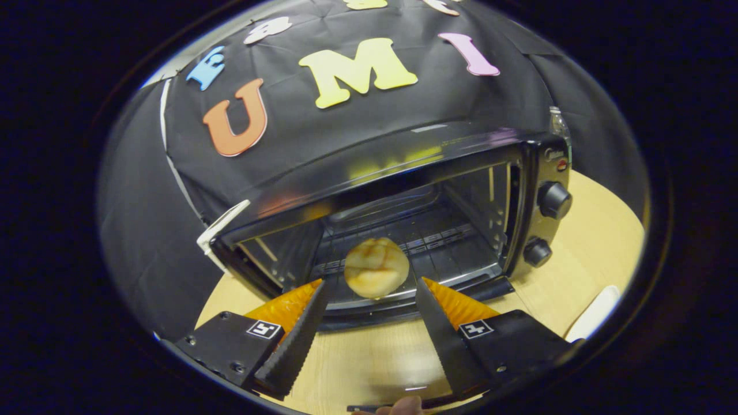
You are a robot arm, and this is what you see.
**depth from camera for the point at [371, 196]**
10.2 cm

**The point at [303, 123]: less than 90 cm from camera? True or false?**
true

**Report the depth value at the point at [451, 108].**
48.6 cm

**The point at [451, 108] is how far from the point at [371, 196]?**
61.2 cm

**Give me the difference in range between the point at [399, 267] and the point at [433, 324], the first being farther.**
12.9 cm

**Measure the straight-line distance from the point at [277, 180] to the point at [433, 324].**
64.5 cm

